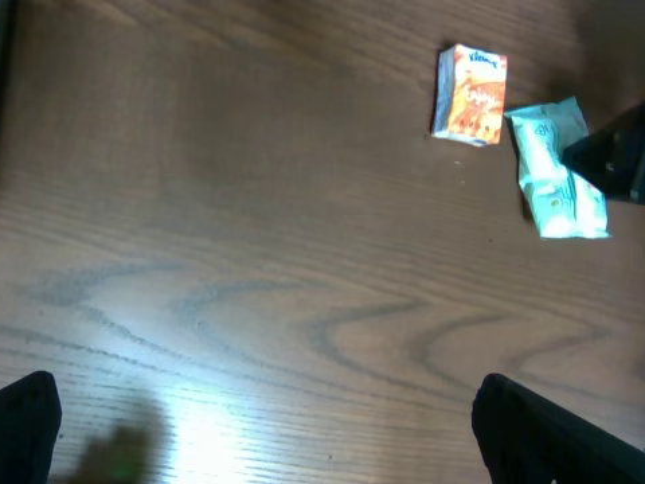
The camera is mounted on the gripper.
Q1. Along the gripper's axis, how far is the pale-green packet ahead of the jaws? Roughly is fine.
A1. 11 inches.

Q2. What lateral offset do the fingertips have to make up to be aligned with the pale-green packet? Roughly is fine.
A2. 10 inches right.

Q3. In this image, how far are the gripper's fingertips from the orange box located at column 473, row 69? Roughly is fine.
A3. 14 inches.

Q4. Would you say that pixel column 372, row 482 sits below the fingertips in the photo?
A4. Yes.

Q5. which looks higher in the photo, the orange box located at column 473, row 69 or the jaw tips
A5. The orange box located at column 473, row 69.

